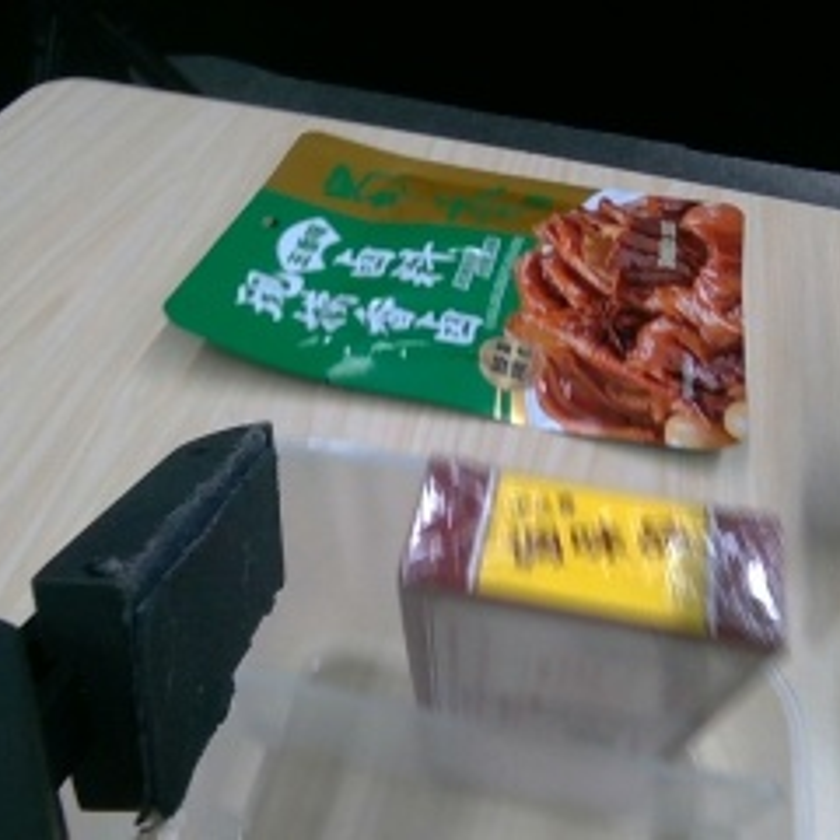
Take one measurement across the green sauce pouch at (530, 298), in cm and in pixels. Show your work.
True size ≈ 22.7 cm
Endpoints: (215, 243), (739, 335)
Size in pixels = √((739 - 215)² + (335 - 243)²) = 532 px
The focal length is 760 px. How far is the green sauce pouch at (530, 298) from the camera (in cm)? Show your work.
Distance = focal length · true size / size in pixels = 760 · 22.7 / 532 = 32.4 cm
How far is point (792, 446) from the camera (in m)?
0.296
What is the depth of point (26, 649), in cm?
6.3
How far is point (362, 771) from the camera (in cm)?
21.1
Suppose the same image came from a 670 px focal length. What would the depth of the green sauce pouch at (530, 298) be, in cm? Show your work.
Distance = focal length · true size / size in pixels = 670 · 22.7 / 532 = 28.6 cm
